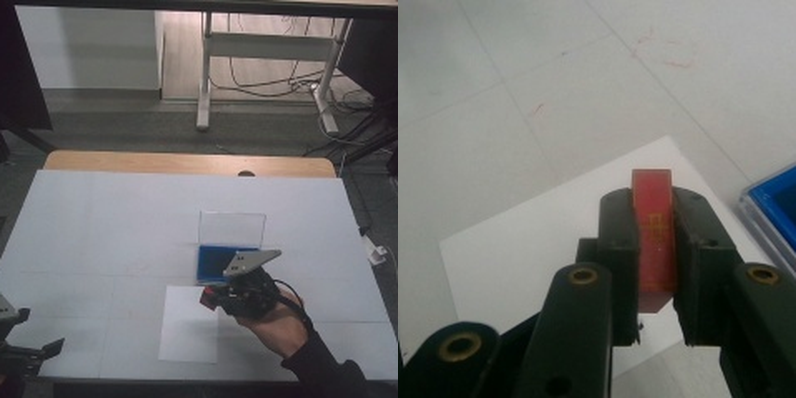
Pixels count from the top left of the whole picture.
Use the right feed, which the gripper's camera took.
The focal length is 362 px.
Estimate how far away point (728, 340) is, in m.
0.073
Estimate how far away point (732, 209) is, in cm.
19.3
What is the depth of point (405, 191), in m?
0.222
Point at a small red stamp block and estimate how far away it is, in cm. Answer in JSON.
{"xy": [652, 237], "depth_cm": 9.2}
